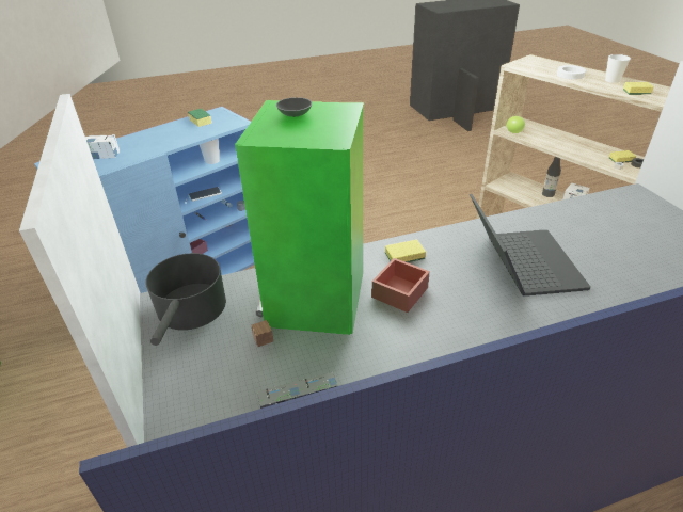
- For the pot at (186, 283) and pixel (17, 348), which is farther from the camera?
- pixel (17, 348)
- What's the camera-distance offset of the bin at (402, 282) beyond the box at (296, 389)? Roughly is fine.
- around 0.3 m
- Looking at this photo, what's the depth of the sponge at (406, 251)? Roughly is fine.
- around 1.6 m
